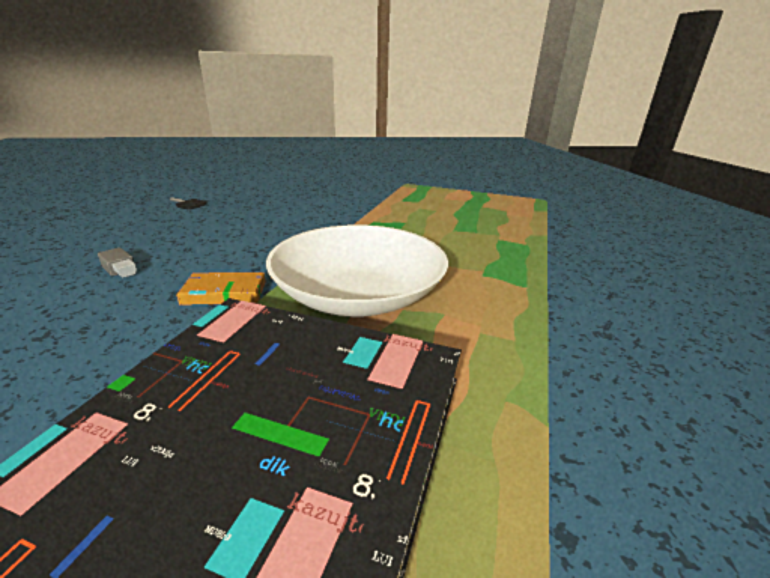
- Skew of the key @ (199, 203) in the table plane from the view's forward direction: 62°
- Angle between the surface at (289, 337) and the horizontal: 0°
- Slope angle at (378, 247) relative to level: 46°
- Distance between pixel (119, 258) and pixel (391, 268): 22.0 centimetres
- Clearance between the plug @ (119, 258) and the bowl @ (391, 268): 11.7 centimetres
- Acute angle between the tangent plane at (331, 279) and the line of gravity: 88°
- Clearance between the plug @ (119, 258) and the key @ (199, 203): 13.8 centimetres
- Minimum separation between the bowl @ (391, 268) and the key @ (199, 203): 21.5 centimetres
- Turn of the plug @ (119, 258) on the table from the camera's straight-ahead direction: 48°
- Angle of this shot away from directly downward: 61°
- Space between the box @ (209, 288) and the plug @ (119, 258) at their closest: 5.2 centimetres
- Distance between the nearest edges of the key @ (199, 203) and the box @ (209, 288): 19.6 centimetres
